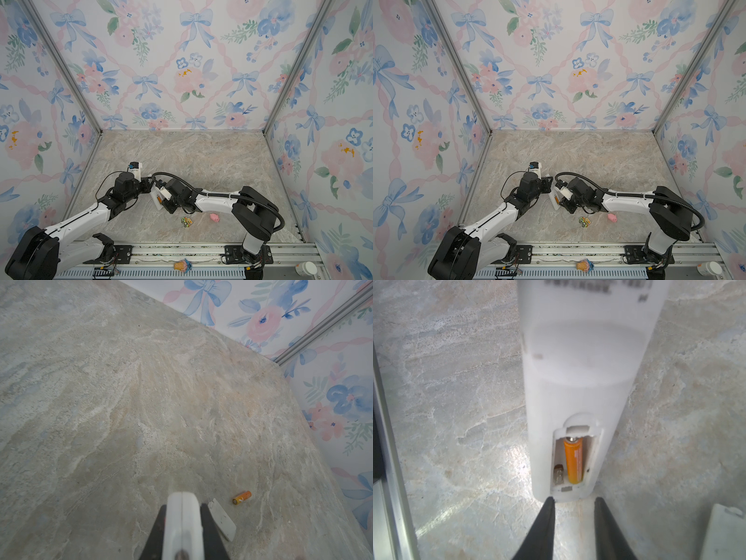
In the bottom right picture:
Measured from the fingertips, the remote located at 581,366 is 7 cm away.
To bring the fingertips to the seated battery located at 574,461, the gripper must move 0 cm to the right, 2 cm up and 1 cm forward.
